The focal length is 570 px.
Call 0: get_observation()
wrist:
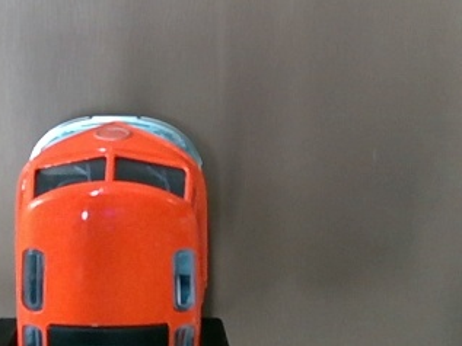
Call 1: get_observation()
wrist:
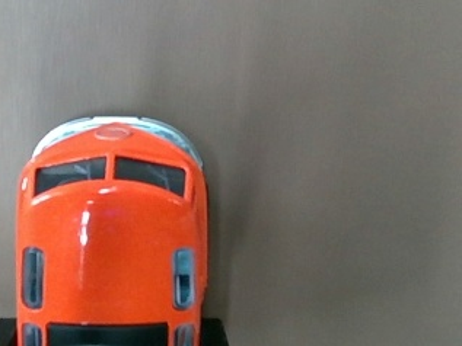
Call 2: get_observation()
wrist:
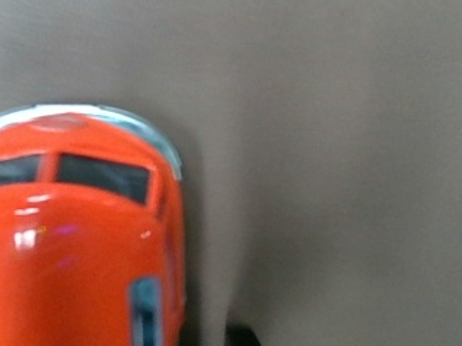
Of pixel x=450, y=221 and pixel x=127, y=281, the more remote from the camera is pixel x=450, y=221.
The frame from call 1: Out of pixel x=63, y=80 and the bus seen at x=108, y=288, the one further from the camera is pixel x=63, y=80.
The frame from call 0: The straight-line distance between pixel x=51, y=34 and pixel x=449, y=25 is 4.4 in.
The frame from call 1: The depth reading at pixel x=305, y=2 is 6.3 in.
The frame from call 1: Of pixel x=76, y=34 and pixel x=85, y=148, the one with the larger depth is pixel x=76, y=34.
